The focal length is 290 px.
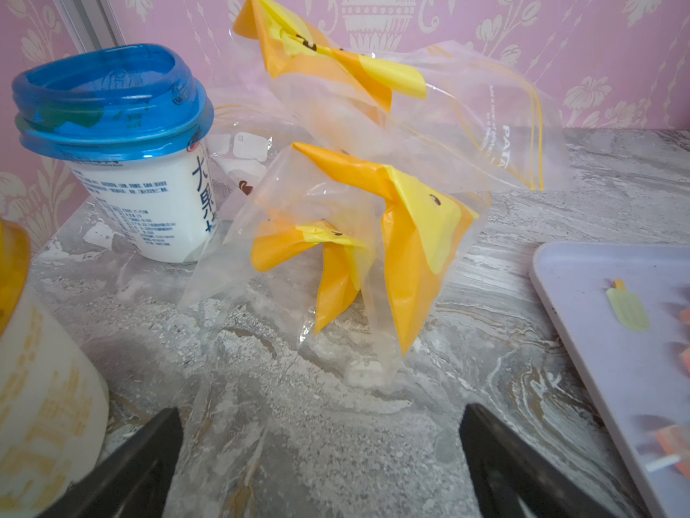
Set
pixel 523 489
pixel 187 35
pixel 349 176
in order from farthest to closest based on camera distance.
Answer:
1. pixel 187 35
2. pixel 349 176
3. pixel 523 489

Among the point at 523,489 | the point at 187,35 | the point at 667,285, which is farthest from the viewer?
the point at 187,35

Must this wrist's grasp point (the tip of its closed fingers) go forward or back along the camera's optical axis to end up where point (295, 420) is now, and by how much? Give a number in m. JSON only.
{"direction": "forward", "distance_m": 0.054}

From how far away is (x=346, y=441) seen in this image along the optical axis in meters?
0.146

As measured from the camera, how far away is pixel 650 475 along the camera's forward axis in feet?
0.474

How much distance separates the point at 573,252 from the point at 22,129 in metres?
0.346

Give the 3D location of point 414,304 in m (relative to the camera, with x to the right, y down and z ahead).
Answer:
(0.031, 0.019, 0.136)

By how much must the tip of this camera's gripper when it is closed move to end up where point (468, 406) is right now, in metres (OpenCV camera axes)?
(0.046, -0.005, 0.001)

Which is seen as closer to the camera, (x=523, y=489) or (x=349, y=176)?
(x=523, y=489)

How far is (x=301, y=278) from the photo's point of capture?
0.680 feet

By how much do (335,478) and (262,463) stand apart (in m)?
0.035

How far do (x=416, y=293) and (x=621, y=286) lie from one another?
0.179 m

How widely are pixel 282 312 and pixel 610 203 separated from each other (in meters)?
0.314

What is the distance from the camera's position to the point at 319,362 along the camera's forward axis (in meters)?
0.170

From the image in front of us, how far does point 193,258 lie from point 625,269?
0.315 m

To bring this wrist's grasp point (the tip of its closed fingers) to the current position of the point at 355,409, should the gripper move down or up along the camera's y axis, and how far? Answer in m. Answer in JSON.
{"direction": "down", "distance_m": 0.025}

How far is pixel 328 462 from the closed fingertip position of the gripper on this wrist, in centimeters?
6.1

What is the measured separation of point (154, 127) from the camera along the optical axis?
0.441ft

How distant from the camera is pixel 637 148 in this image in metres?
0.359

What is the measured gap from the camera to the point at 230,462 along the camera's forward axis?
136 mm

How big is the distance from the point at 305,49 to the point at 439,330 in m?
0.168

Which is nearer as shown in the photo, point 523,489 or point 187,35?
point 523,489

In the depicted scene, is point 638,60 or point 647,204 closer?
point 647,204

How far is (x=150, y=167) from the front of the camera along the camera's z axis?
0.145m

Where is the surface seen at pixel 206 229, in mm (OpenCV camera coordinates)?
(-97, -19, 196)

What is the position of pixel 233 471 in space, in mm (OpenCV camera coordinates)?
(-53, 93, 134)

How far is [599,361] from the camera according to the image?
0.178 meters
